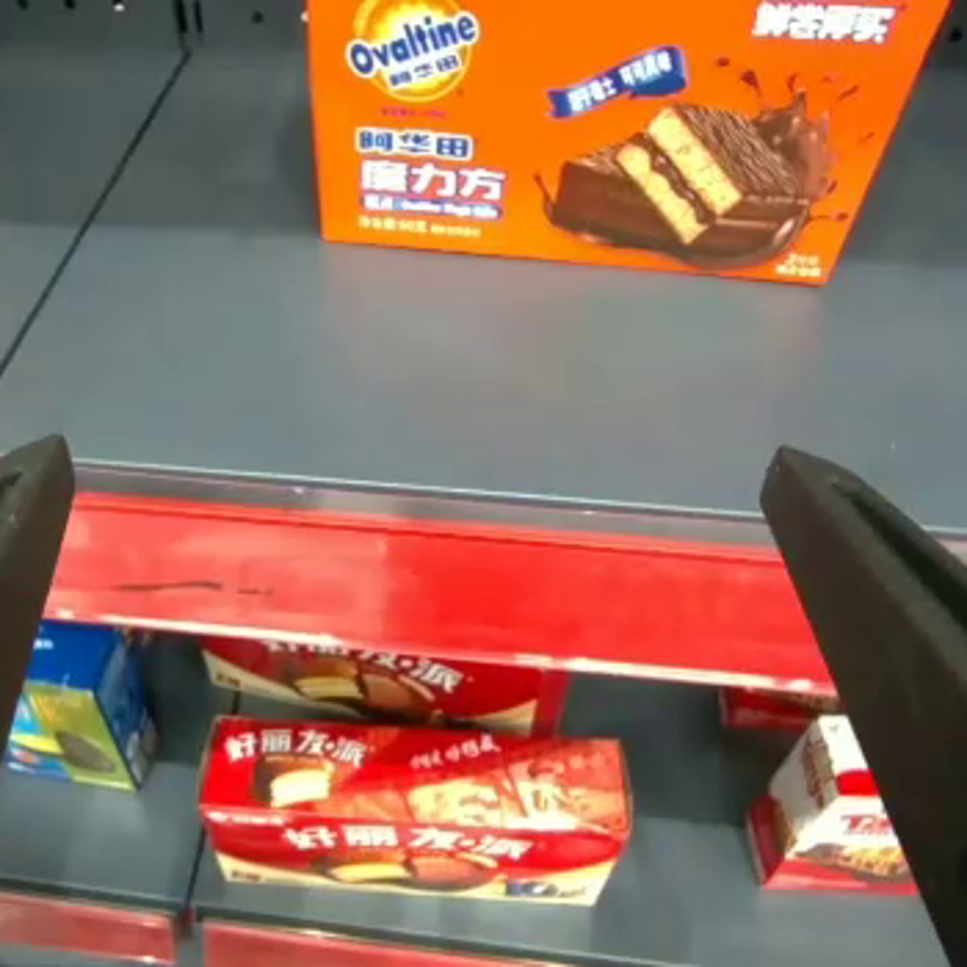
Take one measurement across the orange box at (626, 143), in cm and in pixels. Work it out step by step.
Physical size ~ 17.1 cm
Edge pixels: (316, 143), (885, 143)
Size in pixels = 885 - 316 = 569 px
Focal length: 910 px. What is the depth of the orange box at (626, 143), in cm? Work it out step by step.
Distance from the camera = focal length * physical size / size in pixels = 910 * 17.1 / 569 = 27.3 cm
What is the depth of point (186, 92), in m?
0.406
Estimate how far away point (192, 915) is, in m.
0.543
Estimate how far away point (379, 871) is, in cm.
51.7
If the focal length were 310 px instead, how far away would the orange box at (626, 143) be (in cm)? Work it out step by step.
Distance from the camera = focal length * physical size / size in pixels = 310 * 17.1 / 569 = 9.3 cm
